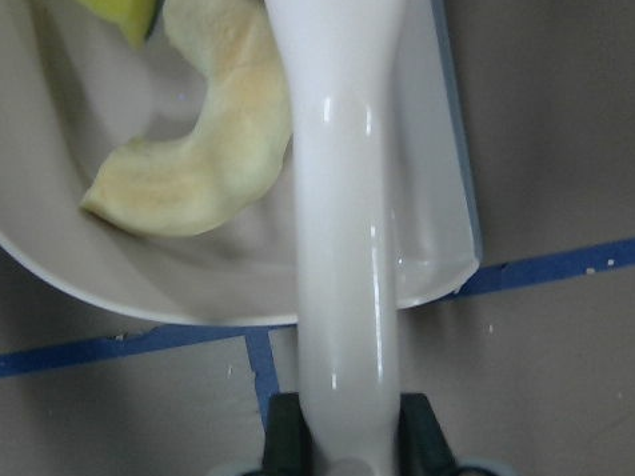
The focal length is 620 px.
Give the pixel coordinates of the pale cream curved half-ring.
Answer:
(214, 142)

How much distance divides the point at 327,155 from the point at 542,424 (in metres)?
0.157

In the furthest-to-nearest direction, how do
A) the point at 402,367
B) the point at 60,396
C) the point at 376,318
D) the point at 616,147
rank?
1. the point at 60,396
2. the point at 402,367
3. the point at 616,147
4. the point at 376,318

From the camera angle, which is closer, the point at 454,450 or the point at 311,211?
the point at 311,211

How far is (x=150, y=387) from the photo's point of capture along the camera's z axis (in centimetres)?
25.7

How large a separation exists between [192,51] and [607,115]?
14.9 cm

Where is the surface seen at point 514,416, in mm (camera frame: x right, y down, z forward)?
(74, 68, 240)

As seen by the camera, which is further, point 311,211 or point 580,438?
point 580,438

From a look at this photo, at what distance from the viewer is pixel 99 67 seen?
9.32 inches

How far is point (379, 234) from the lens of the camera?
13.9cm

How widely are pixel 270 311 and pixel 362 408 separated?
0.225 feet

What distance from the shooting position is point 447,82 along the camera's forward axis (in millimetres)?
225

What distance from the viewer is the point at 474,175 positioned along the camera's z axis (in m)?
0.230

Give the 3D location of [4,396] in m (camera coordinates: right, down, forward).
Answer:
(-0.135, 0.068, 0.266)

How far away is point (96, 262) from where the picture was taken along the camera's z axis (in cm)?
21.3

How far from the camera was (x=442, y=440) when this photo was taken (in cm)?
13.5

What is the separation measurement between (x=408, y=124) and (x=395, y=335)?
107 mm

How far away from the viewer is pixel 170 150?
0.717ft
